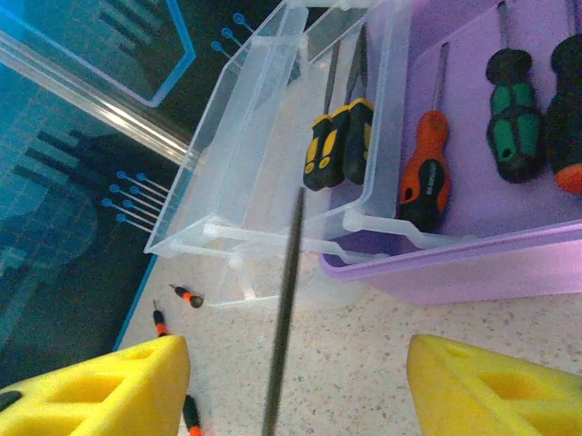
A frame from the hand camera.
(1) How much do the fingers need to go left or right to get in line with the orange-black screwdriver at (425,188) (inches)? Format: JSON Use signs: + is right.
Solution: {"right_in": 3.3}
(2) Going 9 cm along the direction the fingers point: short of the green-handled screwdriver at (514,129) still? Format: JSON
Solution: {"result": true}
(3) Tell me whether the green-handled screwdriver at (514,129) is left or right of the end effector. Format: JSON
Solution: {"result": "right"}
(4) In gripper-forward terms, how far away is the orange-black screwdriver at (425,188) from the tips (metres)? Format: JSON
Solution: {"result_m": 0.146}
